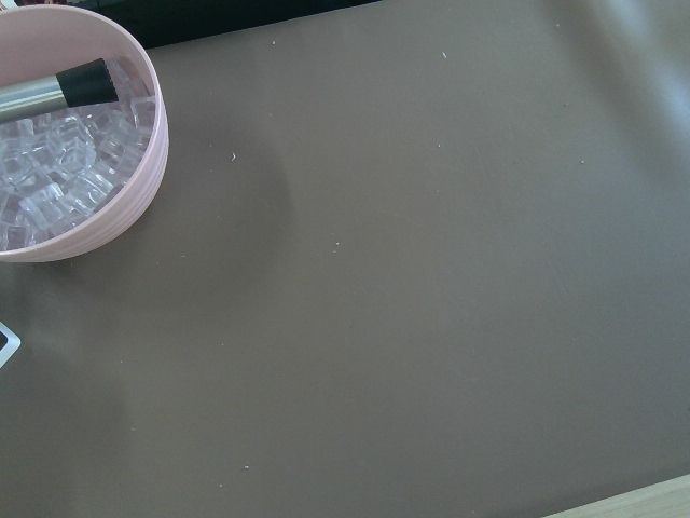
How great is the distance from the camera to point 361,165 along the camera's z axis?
0.436 m

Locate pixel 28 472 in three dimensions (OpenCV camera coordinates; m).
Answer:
(-0.233, 0.154, 0.366)

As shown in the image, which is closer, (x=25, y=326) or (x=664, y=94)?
(x=25, y=326)

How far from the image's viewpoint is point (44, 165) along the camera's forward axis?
36.2 cm

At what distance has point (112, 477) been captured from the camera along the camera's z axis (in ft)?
1.196

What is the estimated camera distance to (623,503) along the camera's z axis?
0.352 m

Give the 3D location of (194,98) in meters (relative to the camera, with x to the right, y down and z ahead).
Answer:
(-0.138, -0.149, 0.457)

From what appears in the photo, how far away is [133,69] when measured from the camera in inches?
14.68

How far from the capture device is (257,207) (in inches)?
16.74

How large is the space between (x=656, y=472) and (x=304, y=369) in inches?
10.51

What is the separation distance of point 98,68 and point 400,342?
0.302m

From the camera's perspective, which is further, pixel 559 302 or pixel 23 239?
pixel 559 302

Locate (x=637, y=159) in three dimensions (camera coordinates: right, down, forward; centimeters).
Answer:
(25.4, -8.9, 43.5)

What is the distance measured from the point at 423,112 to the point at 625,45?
20.7 cm

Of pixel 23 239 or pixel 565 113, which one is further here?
pixel 565 113

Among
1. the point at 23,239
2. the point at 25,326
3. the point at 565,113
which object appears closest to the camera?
the point at 23,239

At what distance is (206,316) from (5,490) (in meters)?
0.188

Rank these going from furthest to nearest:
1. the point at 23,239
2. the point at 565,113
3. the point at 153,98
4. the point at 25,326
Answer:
the point at 565,113 > the point at 25,326 > the point at 153,98 > the point at 23,239

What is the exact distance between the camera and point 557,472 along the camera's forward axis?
362 mm

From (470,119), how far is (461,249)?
4.88 inches

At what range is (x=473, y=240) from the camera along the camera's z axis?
415 mm

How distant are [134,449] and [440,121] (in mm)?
366

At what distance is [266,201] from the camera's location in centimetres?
42.7
